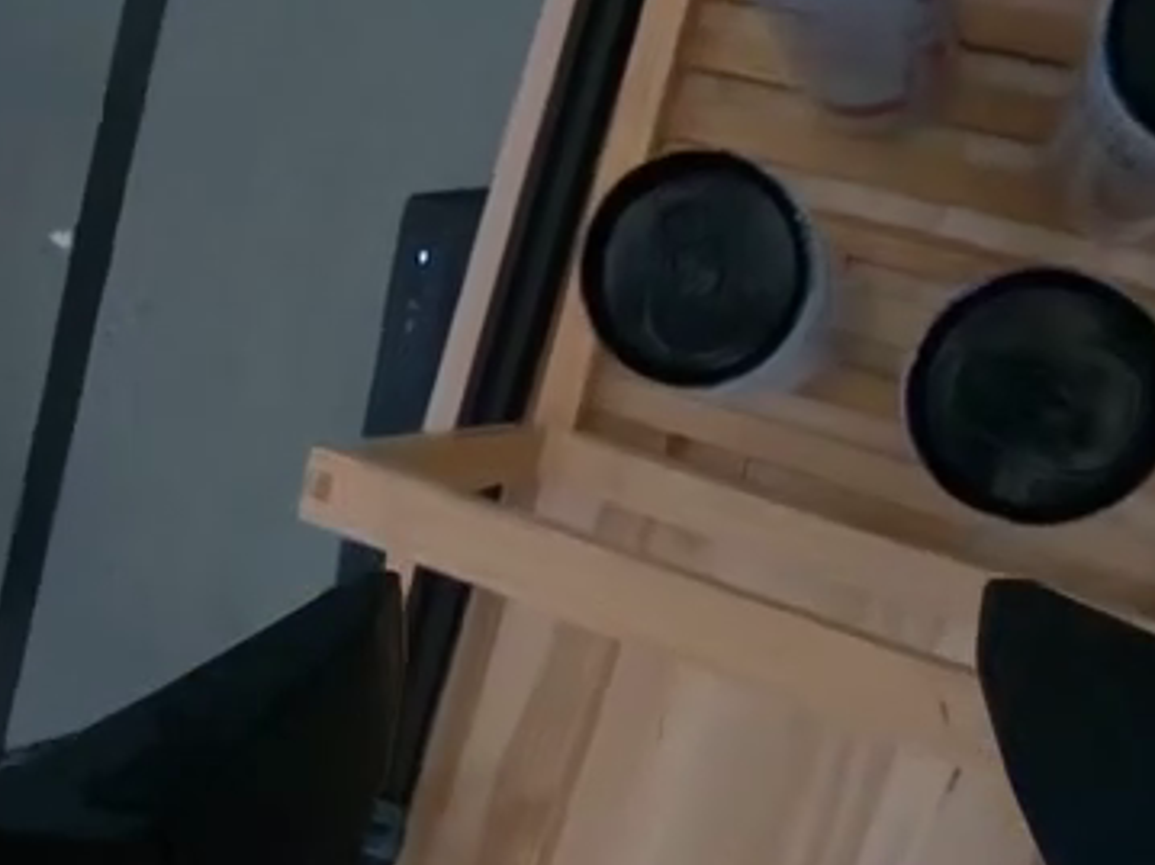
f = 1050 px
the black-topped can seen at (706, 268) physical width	5.7 centimetres
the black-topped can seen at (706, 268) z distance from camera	23.8 centimetres
